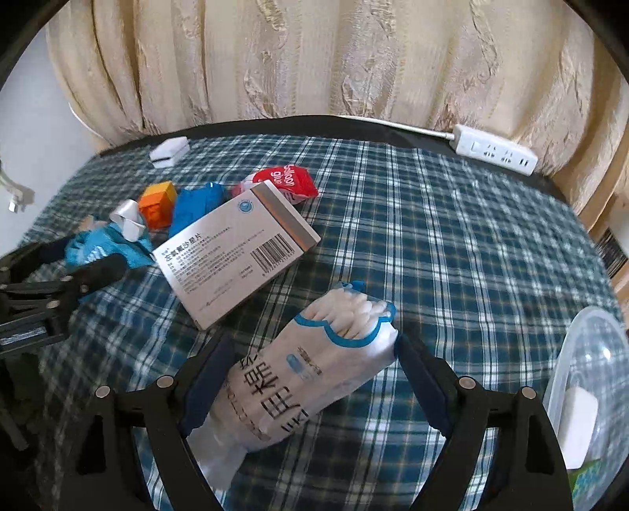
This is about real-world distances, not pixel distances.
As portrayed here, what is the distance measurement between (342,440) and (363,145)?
13.01 inches

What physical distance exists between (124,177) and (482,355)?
520mm

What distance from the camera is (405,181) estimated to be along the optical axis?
24.6cm

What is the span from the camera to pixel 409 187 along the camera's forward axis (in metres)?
0.24

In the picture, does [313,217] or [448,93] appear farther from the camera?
[448,93]

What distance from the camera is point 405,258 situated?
180mm

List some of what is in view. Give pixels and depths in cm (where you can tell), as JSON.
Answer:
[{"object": "clear lidded container", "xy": [590, 393]}, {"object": "grey medicine box", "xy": [236, 256], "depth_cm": 14.8}]

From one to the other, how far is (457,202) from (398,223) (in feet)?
0.30

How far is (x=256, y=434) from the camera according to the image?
8.1cm

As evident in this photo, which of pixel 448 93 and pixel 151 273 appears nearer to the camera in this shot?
pixel 151 273

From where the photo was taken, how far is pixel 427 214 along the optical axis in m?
0.21

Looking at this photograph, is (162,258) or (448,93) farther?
(448,93)

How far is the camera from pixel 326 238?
0.19m

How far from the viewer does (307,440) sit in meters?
0.11

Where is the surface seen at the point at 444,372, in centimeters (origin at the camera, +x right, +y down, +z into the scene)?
(4.7, 3.9, 7.3)

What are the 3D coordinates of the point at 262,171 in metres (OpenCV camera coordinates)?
(-0.051, -0.093, 0.223)

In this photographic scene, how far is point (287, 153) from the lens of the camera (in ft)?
0.94

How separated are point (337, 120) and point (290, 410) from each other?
1.294ft
